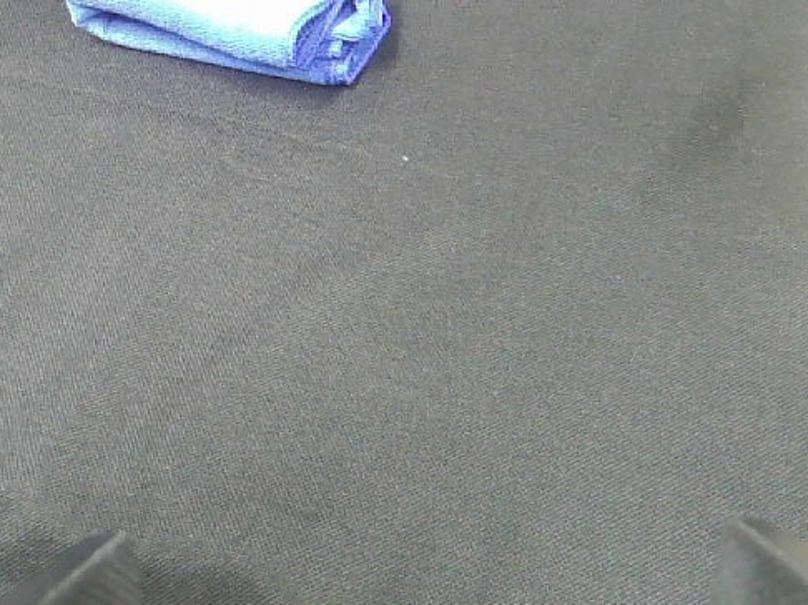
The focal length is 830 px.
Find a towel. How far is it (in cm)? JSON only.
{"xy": [233, 27], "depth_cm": 45.8}
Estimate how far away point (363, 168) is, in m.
0.46
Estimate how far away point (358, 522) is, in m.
0.36
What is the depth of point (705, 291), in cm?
41.1
